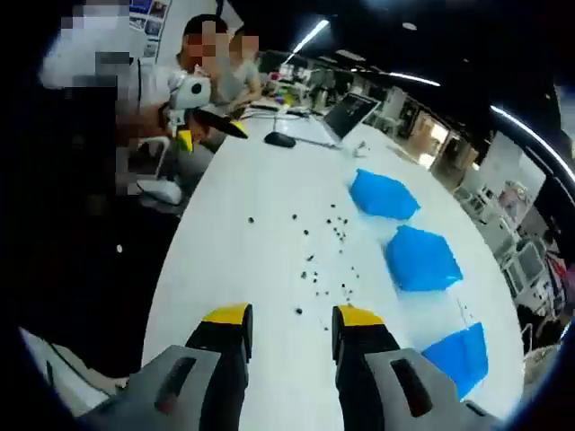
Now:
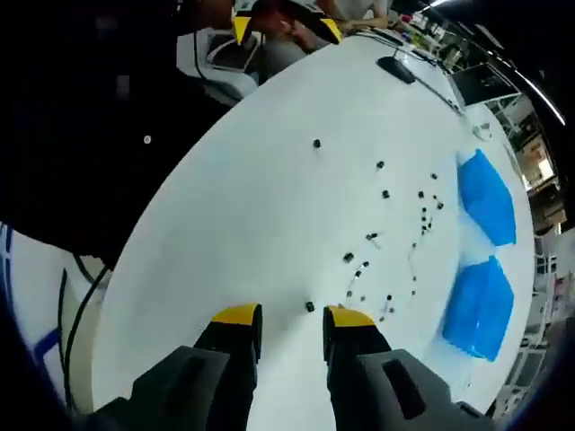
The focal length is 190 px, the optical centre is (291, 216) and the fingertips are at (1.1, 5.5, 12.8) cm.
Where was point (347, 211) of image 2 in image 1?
[287, 251]
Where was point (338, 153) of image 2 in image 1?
[265, 219]
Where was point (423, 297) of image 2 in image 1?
[368, 275]
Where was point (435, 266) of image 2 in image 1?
[363, 255]
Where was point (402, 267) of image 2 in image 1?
[340, 265]
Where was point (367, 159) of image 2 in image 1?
[284, 215]
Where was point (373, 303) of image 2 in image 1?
[335, 293]
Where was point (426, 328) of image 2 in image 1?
[386, 291]
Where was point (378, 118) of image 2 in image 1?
[280, 186]
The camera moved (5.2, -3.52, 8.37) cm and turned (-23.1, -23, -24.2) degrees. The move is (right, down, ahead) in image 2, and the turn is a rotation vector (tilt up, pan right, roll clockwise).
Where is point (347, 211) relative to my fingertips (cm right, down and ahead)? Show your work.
In image 1: (287, 251)
Lens distortion: small
With the camera's turn undone = (287, 251) rotated by (23.1, 23, 24.2) degrees = (367, 187)
Disparity in y = 187 - 211 = -24 px
Pixels from centre = 187 - 216 = -29 px
Depth = (focal length · move down - pixels from centre · move ahead) / disparity = (190 · (-3.52) - (-29) · 8.37) / (-24) = (-668.8 - (-242.73)) / (-24) = -426.07 / (-24) = 17.8 cm
Right of the camera ≈ 5.4 cm
Down from the camera ≈ -0.5 cm
From the fingertips = (right, down, depth) - fingertips = (5.4, -0.5, 17.8) - (1.1, 5.5, 12.8) = (4.3, -6.0, 5.0) cm
Would closing now pinch that exact spot? no
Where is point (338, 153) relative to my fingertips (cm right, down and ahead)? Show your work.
In image 1: (265, 219)
Lens distortion: too large to triangulate
Depth ≈ 19.8 cm
Right of the camera ≈ 5.2 cm
Down from the camera ≈ -7.1 cm
From the fingertips = (right, down, depth) - fingertips = (5.2, -7.1, 19.8) - (1.1, 5.5, 12.8) = (4.1, -12.6, 7.0) cm
Would closing now pinch that exact spot? no
